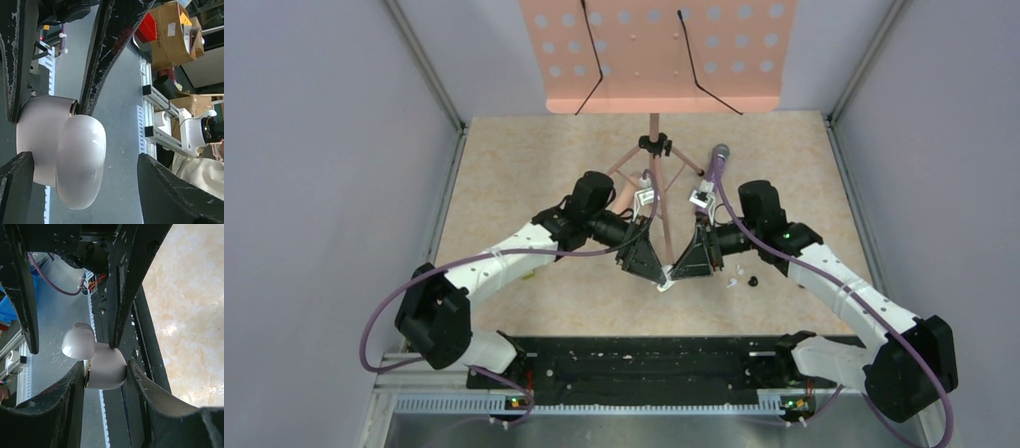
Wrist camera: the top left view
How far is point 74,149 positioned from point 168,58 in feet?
10.239

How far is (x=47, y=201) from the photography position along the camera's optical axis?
41.5 centimetres

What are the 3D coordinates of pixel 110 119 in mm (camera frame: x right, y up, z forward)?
(-4, -17, 643)

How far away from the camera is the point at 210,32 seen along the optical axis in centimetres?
447.9

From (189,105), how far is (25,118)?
8.690 ft

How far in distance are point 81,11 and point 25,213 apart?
1.006 feet

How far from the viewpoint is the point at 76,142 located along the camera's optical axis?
126 millimetres

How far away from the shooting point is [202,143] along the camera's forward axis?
101.1 centimetres

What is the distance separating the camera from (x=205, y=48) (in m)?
4.428

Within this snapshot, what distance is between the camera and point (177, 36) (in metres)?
3.064

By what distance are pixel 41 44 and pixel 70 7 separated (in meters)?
0.102

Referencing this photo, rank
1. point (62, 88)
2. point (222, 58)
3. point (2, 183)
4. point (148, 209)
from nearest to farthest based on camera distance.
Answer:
point (2, 183) → point (148, 209) → point (62, 88) → point (222, 58)

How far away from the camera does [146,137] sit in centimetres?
79.7

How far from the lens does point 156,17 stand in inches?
125.47

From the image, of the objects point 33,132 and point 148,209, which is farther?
point 33,132

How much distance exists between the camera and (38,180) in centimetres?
15.6

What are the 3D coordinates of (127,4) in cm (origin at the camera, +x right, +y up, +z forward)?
(0.5, 4.0, 10.9)

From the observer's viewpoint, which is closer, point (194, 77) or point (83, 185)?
point (83, 185)

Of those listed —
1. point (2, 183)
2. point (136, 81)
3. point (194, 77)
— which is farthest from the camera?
point (194, 77)

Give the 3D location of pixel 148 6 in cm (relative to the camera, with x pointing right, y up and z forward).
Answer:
(1.3, 4.0, 11.0)

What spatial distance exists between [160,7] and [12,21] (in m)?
3.287

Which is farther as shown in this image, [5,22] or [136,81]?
[136,81]

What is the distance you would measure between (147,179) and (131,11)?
0.221 feet
